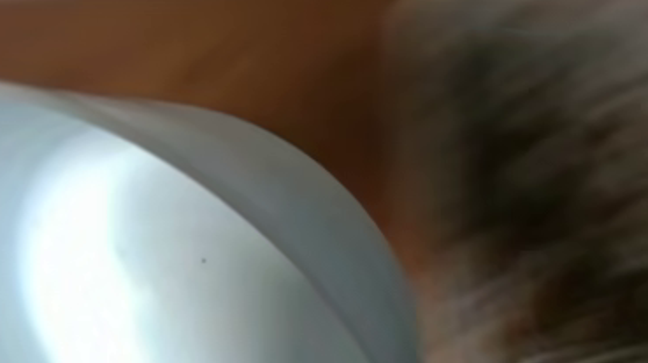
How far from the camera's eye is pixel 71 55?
43.1 cm

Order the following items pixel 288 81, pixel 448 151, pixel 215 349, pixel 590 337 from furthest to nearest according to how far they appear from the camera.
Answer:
pixel 288 81, pixel 448 151, pixel 590 337, pixel 215 349

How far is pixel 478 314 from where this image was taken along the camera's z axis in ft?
1.09

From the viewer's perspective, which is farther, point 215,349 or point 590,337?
point 590,337

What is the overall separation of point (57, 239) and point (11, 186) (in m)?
0.01

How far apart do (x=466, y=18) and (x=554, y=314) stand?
21.3 centimetres

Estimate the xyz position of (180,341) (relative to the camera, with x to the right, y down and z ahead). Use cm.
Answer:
(-3.5, 4.0, 14.6)

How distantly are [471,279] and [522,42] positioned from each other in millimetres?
167

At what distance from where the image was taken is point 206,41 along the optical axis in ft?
1.40

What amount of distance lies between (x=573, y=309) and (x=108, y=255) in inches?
10.85

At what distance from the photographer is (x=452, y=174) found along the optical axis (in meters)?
0.37

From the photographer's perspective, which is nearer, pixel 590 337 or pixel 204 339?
pixel 204 339

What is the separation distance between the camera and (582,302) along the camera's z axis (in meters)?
0.32

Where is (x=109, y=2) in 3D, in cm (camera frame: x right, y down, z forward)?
(-15.0, -12.7, 44.4)

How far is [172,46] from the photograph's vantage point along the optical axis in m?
0.43

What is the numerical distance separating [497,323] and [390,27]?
0.730 feet

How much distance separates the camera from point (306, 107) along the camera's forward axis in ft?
1.31

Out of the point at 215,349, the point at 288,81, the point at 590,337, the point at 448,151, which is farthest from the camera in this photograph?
the point at 288,81

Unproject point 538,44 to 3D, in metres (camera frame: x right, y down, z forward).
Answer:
(0.146, -0.094, 0.379)

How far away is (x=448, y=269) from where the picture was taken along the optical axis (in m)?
0.35

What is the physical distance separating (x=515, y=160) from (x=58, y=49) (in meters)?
0.32

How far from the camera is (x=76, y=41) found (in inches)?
17.12

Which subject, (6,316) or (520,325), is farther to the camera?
(520,325)
